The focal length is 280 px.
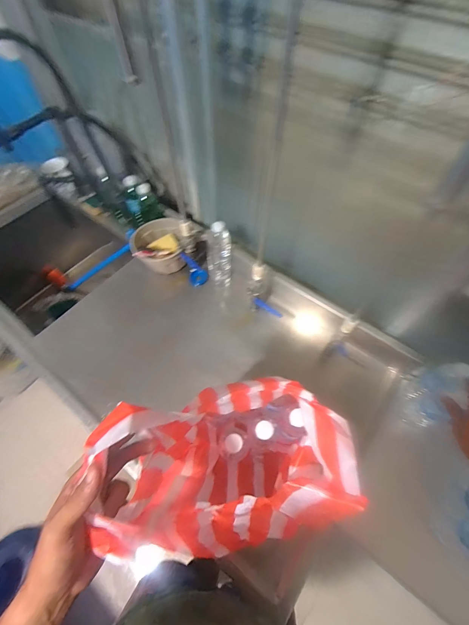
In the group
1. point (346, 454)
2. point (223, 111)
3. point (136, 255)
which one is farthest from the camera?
point (136, 255)

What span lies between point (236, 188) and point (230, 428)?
66.3 centimetres

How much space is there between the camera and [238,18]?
68.3 centimetres

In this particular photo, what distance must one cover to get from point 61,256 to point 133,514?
121.7 centimetres

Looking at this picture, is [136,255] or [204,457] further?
[136,255]

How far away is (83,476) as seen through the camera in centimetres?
28.7

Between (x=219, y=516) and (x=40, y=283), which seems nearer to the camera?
(x=219, y=516)

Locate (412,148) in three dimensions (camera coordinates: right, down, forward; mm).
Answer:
(507, -469, 798)

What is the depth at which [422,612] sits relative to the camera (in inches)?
42.61

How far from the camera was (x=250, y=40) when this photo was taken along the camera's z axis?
2.304 ft

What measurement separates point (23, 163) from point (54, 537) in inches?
49.73

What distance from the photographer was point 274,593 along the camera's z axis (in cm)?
52.9

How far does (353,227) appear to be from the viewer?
966 mm

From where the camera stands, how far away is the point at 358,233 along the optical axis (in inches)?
38.12

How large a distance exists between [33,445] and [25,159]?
1.610m

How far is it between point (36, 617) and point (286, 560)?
46.1 cm

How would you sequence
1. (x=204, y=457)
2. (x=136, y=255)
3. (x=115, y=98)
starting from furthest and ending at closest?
(x=115, y=98) > (x=136, y=255) > (x=204, y=457)

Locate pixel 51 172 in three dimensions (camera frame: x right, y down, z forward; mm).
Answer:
(-679, -520, 1039)

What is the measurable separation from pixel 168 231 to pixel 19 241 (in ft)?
2.458

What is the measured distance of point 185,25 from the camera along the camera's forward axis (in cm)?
56.3

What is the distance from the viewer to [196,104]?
67.9 centimetres

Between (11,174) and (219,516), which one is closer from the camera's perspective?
(219,516)

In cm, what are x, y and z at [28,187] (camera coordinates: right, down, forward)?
(-84.4, -51.5, 114.5)
